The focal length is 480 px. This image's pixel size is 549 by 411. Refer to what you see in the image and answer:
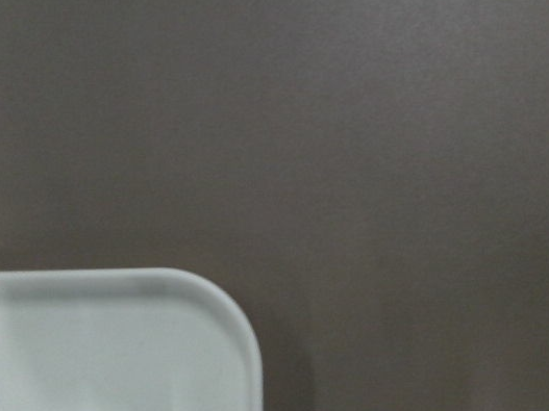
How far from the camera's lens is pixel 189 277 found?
16.0 centimetres

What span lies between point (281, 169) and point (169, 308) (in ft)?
0.207

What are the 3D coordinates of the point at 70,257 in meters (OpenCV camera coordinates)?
(-0.075, 0.019, 0.175)

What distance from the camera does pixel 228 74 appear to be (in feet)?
0.578

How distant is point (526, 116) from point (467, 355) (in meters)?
0.083

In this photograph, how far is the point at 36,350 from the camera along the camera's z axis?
0.171 metres

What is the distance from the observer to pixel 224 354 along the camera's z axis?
0.164 m

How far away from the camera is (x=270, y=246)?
169mm

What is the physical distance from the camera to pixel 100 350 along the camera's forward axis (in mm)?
168

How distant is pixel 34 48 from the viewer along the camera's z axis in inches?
7.24

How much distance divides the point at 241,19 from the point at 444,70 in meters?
0.074

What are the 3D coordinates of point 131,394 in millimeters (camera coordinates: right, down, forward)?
(-50, 66, 166)

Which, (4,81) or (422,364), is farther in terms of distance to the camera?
(4,81)

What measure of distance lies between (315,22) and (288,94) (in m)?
0.028

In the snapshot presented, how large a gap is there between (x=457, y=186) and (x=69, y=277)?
5.37 inches

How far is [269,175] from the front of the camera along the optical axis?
172mm

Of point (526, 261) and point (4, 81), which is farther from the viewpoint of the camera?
point (4, 81)

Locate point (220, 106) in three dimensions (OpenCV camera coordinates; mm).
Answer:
(-20, -36, 175)

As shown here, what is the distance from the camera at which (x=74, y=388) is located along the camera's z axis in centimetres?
16.8

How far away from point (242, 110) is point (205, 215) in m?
0.040
